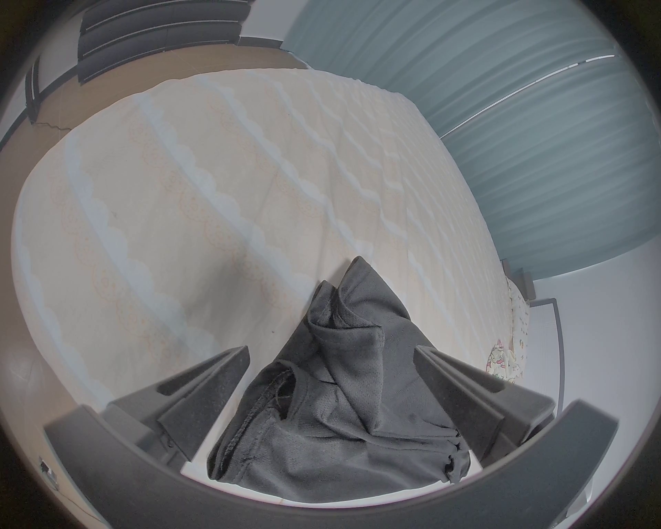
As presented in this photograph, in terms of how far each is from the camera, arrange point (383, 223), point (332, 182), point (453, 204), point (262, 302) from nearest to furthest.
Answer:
point (262, 302)
point (332, 182)
point (383, 223)
point (453, 204)

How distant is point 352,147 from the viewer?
239 mm

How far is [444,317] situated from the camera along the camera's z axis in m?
0.271

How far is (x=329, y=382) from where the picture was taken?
120 millimetres

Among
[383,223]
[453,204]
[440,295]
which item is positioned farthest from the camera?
[453,204]

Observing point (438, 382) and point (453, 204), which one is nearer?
point (438, 382)

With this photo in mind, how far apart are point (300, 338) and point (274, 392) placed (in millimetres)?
42

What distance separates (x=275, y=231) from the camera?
0.139 metres

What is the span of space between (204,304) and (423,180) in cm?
46.5

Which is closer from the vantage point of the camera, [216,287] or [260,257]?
[216,287]

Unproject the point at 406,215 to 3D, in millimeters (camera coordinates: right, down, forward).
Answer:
(120, -78, 265)

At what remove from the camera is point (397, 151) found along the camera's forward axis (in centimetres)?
33.3

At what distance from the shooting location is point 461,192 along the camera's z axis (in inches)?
26.50

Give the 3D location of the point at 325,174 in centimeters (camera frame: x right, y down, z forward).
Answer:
(-0.5, -10.2, 18.9)

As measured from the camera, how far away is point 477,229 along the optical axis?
2.225 feet

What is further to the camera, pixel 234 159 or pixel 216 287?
pixel 234 159

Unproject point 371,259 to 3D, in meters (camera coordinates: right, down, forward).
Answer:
(0.046, -0.006, 0.193)

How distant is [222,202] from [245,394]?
0.137 metres

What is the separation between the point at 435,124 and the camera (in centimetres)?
100.9

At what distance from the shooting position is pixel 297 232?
15.1 centimetres

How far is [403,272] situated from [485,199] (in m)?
1.598

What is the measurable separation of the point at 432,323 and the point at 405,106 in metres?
0.903
